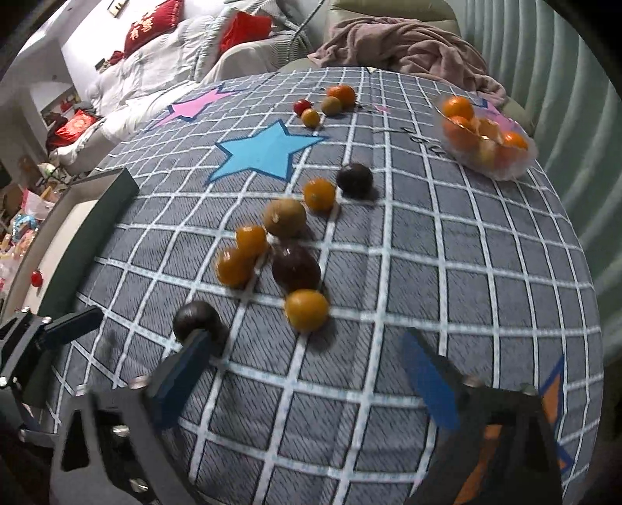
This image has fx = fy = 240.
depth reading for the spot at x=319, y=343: 119 mm
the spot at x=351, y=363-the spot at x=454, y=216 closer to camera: the spot at x=351, y=363
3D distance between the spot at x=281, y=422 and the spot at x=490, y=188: 248 mm
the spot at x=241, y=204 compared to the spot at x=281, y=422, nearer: the spot at x=281, y=422
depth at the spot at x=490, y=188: 167 mm
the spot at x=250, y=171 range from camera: 202 mm
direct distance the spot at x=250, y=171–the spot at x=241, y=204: 43 mm
